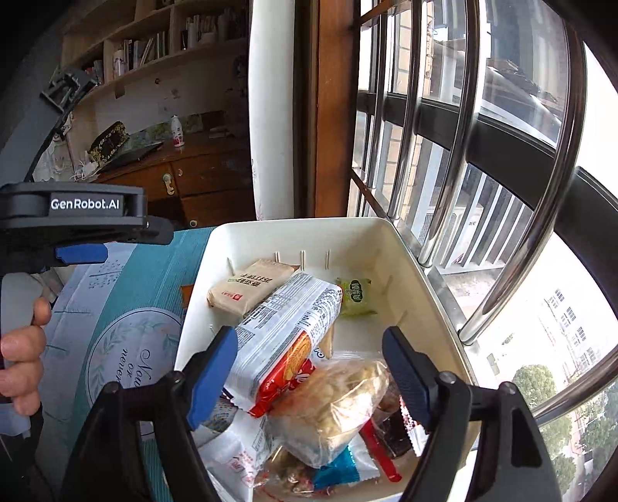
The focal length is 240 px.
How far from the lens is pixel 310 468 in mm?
135

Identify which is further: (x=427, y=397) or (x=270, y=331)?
(x=270, y=331)

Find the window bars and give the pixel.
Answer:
(458, 144)

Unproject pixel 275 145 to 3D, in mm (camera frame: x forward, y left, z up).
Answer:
(556, 90, 317)

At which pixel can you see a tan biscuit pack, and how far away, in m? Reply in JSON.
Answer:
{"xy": [247, 292], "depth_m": 0.259}

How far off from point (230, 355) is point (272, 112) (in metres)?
0.574

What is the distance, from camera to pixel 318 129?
1.587 feet

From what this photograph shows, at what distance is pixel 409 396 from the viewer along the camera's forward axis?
7.6 centimetres

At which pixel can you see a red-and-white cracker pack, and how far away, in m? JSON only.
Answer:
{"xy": [286, 340], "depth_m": 0.186}

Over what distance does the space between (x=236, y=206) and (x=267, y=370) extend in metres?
0.836

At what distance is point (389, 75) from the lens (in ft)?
0.975

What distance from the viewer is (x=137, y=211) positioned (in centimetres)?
9.3

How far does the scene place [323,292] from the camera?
0.246 m

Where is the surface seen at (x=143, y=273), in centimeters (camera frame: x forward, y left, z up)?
(35.7, 30.6, -1.3)

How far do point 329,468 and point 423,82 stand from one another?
0.426 metres

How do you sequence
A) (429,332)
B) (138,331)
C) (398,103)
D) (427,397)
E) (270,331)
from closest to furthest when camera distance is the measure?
(427,397)
(270,331)
(429,332)
(138,331)
(398,103)

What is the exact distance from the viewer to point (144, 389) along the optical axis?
0.060 m

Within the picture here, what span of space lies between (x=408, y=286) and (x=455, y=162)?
0.506ft

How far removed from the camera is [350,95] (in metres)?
0.428

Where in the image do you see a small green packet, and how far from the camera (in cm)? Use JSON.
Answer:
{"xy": [355, 296], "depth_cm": 30.9}

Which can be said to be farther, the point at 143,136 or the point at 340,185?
the point at 143,136
